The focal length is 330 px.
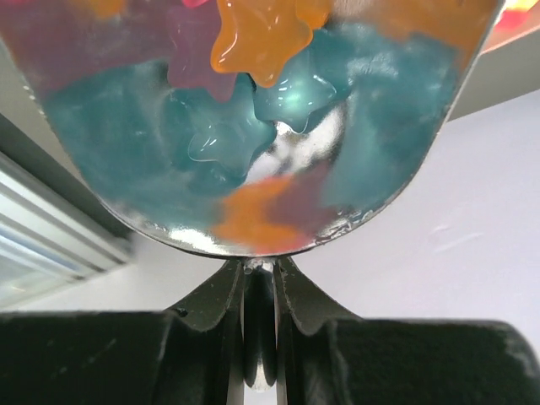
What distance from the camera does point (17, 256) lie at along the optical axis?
36.5cm

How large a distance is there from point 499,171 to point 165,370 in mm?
529

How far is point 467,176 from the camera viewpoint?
1.473ft

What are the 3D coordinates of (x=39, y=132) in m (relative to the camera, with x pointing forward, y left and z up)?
(0.253, 0.178, 0.056)

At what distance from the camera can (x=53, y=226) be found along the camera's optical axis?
34.6cm

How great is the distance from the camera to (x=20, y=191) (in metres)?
0.29

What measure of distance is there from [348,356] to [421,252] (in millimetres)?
421

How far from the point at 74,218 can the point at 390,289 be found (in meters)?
0.37

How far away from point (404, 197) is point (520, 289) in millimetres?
166

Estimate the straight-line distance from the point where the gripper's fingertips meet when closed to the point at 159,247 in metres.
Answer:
0.34

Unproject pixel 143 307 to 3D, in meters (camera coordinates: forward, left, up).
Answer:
(0.425, 0.164, -0.132)

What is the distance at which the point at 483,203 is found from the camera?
0.43 m

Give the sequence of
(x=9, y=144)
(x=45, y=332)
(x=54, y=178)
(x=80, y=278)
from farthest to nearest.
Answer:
(x=80, y=278) > (x=54, y=178) > (x=9, y=144) > (x=45, y=332)

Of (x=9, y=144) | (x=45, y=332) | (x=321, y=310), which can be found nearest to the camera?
(x=45, y=332)

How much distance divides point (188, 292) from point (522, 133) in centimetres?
51.8

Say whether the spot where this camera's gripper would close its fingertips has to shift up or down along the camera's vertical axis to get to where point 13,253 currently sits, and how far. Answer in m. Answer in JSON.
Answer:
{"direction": "down", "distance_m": 0.033}

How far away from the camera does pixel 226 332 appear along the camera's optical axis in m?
0.06

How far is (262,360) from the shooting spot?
0.09m

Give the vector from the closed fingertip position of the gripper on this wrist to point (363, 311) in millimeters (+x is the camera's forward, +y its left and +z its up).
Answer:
(237, -113, -104)

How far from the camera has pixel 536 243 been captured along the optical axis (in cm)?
39.8

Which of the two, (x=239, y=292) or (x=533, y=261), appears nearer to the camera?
(x=239, y=292)

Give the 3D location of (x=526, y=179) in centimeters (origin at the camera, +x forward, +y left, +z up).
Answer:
(43.8, -34.4, 3.5)

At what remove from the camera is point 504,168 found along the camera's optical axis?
0.45m

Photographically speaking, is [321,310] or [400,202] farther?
[400,202]

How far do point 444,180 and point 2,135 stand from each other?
0.49 metres

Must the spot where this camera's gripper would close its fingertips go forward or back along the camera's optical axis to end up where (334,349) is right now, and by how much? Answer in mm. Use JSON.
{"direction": "back", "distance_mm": 113}
